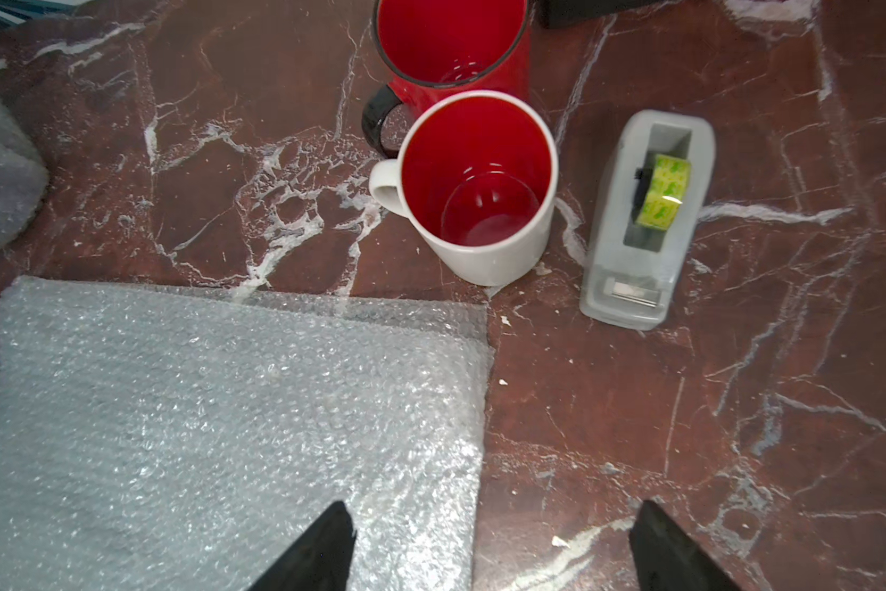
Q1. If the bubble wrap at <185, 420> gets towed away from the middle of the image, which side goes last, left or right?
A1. Right.

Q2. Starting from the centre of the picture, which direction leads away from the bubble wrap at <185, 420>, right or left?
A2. Right.

